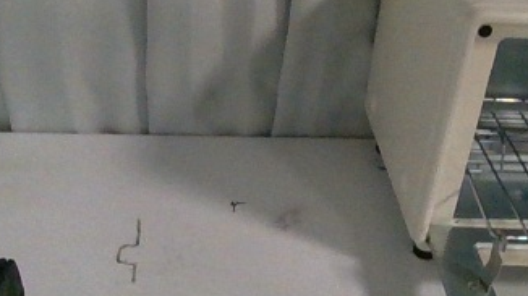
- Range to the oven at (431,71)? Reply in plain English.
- It's about 42.5 cm away.
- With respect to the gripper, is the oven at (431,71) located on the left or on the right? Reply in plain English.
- Should be right.
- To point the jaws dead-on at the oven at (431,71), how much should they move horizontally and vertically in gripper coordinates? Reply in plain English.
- You'd move 13.6 cm to the right and 11.0 cm down.
